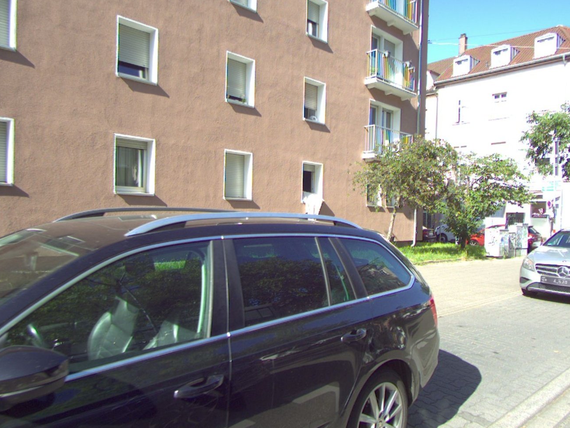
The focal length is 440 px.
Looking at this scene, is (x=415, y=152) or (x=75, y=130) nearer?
(x=75, y=130)

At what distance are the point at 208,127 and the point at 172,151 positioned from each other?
1.36m

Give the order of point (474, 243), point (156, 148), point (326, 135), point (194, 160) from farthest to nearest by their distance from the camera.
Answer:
point (474, 243), point (326, 135), point (194, 160), point (156, 148)

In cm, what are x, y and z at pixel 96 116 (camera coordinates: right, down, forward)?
(-444, -221, 1003)

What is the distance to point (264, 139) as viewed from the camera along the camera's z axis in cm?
1372

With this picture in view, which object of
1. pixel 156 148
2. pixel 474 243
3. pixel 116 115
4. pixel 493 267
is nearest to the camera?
pixel 116 115

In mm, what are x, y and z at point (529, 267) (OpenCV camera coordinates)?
(4792, 1020, 8912)

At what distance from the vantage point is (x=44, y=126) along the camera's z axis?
30.3 feet

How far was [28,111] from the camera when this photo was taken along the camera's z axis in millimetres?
9007

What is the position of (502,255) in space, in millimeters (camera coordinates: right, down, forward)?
(8340, 1529, 17393)

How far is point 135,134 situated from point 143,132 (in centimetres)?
23

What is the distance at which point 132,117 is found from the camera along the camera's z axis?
10651 mm

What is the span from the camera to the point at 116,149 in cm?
1108

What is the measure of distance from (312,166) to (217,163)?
4440 millimetres

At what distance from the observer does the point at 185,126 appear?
38.4 ft

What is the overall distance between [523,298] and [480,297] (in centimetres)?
83

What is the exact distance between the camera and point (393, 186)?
15603 millimetres

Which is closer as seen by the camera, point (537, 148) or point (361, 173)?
point (537, 148)

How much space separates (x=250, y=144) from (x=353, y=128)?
5.26 metres

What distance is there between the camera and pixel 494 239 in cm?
1730

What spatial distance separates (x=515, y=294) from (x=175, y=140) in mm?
8637

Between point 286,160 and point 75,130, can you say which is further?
point 286,160

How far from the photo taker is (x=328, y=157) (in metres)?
15.9
